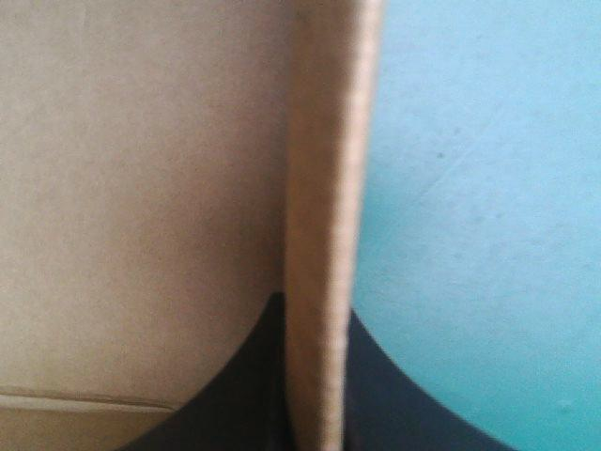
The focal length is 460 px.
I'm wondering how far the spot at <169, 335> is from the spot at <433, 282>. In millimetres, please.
100 mm.
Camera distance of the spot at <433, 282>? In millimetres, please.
175 mm.
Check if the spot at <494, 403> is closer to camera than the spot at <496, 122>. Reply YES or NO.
NO.
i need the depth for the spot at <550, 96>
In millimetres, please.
157 mm.
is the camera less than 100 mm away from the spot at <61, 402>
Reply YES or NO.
NO.
